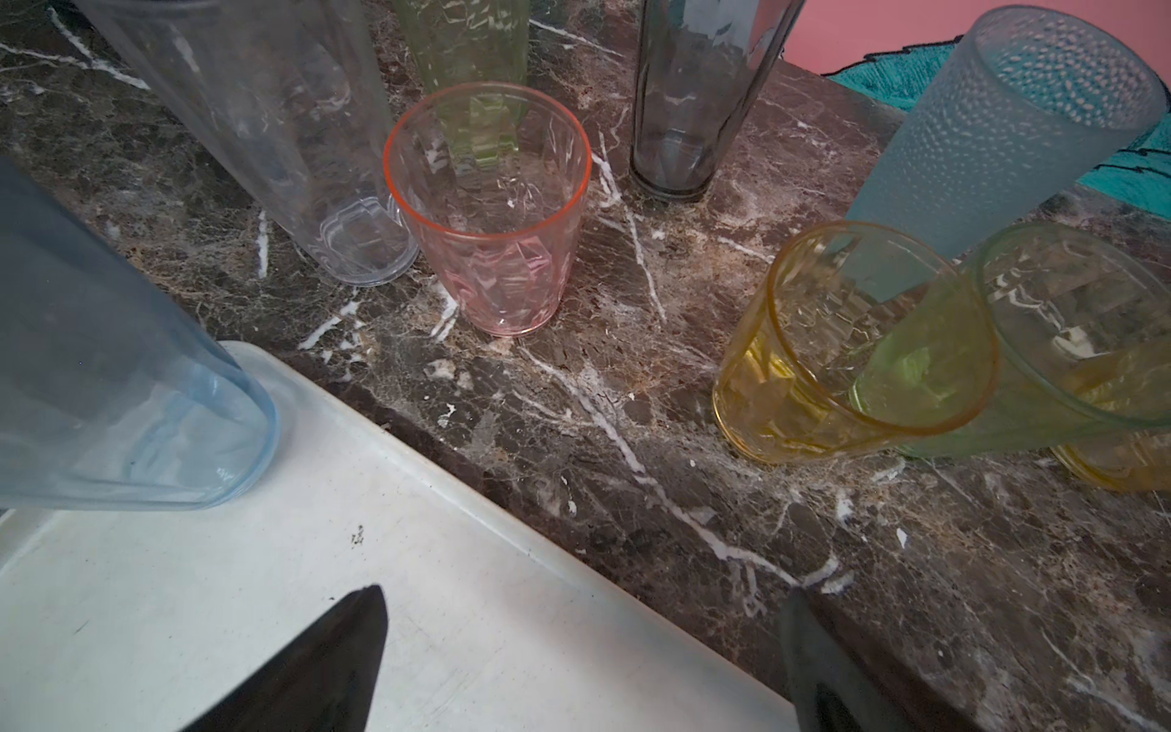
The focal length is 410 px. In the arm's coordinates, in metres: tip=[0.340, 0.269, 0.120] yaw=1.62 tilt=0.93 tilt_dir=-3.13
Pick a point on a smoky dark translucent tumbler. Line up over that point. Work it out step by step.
Smoky dark translucent tumbler: pixel (709, 44)
Where the gripper would land: (564, 605)
Gap right in the image ≈ 0.068 m
Gap up in the image ≈ 0.230 m
Image right, in the arm's axes = (cos(yaw), sin(yaw)) = (cos(1.62), sin(1.62)) = (-0.049, 0.999)
Image up, in the arm's axes = (-sin(yaw), cos(yaw)) = (-0.999, -0.049)
Move = gap right * image right + gap up * image up = 0.068 * (-0.049, 0.999) + 0.230 * (-0.999, -0.049) = (-0.233, 0.057) m
New position = tip + move = (0.340, 0.269) + (-0.233, 0.057) = (0.107, 0.326) m
Length of the move = sqrt((-0.233)^2 + 0.057^2) = 0.240 m
Lined up already (within 0.02 m)? 0.240 >= 0.02, so no
